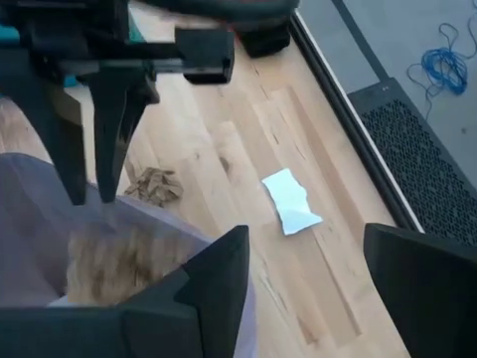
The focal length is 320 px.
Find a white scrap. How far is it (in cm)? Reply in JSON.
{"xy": [289, 202], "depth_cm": 50.3}
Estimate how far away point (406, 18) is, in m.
2.031
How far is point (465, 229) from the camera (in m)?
0.817
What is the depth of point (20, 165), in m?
0.215
